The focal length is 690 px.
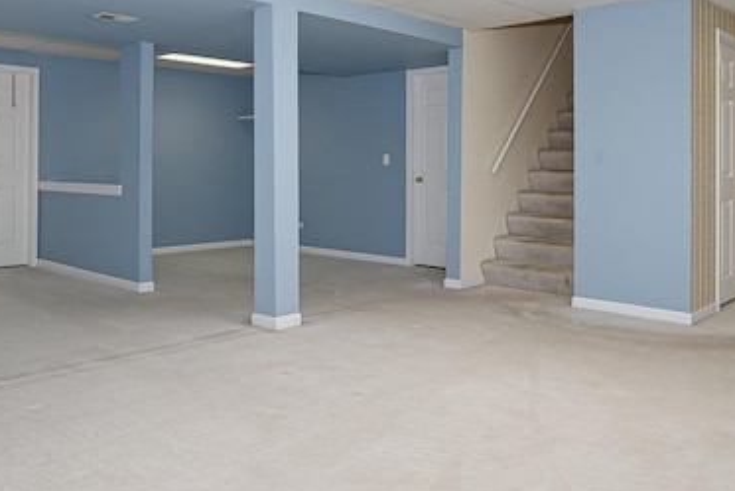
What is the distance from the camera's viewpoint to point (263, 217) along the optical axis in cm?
471

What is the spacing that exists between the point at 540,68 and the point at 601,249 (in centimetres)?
278

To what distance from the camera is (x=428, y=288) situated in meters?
6.40

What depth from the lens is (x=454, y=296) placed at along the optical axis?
601cm

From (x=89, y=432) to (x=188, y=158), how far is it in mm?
6463

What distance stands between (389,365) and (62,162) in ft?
18.5

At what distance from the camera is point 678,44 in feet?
16.3

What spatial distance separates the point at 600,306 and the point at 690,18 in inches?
86.1

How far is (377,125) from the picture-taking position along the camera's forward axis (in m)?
8.23

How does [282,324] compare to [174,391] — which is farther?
[282,324]

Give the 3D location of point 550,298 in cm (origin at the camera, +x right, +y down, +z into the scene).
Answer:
(152, 43, 594)

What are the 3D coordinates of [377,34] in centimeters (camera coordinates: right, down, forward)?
(8, -174, 562)

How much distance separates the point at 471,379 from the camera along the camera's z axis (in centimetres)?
368

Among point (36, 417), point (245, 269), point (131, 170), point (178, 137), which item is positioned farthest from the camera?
point (178, 137)

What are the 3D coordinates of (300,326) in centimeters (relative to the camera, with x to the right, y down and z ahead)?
(-47, 55, 481)

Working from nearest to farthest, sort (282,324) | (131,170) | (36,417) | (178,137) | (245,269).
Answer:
1. (36,417)
2. (282,324)
3. (131,170)
4. (245,269)
5. (178,137)

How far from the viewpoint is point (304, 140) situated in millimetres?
8981

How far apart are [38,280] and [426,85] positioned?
180 inches

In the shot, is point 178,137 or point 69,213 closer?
point 69,213

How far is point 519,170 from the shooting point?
718cm

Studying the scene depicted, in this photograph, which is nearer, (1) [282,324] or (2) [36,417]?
(2) [36,417]

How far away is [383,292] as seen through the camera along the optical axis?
6.19 m

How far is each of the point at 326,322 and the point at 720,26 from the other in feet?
12.4
